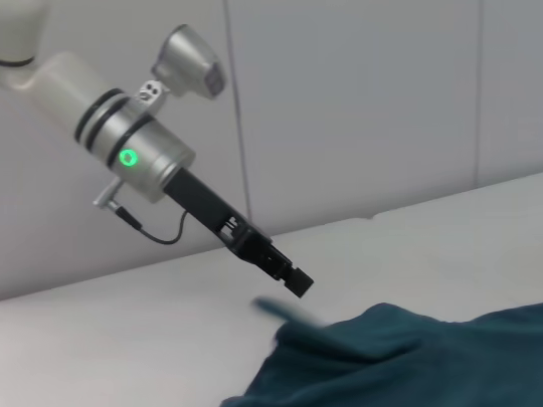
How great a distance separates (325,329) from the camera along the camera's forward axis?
618 mm

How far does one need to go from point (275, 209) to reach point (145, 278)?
0.686 ft

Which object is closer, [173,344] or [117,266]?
[173,344]

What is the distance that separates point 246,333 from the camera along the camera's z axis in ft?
2.085

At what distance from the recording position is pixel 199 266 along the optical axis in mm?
803

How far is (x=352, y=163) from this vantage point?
888mm

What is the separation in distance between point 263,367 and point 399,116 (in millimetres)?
467

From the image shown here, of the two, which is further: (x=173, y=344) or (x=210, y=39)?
(x=210, y=39)

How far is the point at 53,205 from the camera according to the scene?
0.782 metres

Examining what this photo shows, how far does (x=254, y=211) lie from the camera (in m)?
0.864

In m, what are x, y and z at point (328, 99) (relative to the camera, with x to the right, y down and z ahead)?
(0.079, -0.144, 0.846)

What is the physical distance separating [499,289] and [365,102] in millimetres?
330

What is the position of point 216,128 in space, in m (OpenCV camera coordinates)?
(-0.073, -0.100, 0.809)

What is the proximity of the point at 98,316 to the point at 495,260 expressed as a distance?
0.472 metres

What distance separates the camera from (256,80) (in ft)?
2.646

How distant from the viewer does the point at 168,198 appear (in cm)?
82.1

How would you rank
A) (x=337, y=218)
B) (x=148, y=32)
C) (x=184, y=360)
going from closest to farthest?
(x=184, y=360), (x=148, y=32), (x=337, y=218)

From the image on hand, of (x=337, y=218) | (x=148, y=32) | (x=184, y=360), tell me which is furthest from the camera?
(x=337, y=218)

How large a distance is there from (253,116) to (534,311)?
1.377 feet

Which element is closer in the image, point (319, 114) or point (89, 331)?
point (89, 331)

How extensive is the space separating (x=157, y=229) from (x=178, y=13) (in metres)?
0.283

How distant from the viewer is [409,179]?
926 millimetres

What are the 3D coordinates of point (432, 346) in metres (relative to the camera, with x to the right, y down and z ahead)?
(0.148, 0.131, 0.562)
